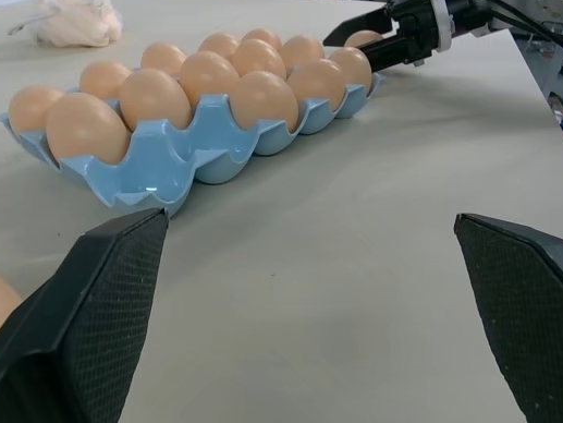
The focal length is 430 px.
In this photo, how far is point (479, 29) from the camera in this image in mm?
387

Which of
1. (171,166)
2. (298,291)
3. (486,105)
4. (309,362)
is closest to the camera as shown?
(309,362)

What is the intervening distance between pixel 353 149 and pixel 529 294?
0.728 feet

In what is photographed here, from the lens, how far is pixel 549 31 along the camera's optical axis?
350 mm

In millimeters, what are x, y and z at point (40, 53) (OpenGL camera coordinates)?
(-276, 180, -479)

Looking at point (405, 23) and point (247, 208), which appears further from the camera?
point (405, 23)

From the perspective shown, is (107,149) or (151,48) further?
(151,48)

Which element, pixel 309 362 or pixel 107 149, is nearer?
pixel 309 362

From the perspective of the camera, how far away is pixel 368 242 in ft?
0.677

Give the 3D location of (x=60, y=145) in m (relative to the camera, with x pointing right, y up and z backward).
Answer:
(-0.113, 0.034, -0.217)

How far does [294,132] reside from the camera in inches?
10.05

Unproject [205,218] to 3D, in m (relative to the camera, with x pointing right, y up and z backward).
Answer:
(-0.039, -0.004, -0.219)

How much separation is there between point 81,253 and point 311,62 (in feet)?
0.790

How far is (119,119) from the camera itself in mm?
234

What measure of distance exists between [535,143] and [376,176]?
13.5 cm

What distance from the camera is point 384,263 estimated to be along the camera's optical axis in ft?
0.635

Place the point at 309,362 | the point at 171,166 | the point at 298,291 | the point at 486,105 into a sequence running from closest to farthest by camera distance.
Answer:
1. the point at 309,362
2. the point at 298,291
3. the point at 171,166
4. the point at 486,105

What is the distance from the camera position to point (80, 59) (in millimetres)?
462

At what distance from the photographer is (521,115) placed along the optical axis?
346 millimetres

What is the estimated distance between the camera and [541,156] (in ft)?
0.948

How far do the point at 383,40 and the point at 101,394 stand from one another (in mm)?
374

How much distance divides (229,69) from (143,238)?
20.7cm

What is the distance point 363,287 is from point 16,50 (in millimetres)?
512
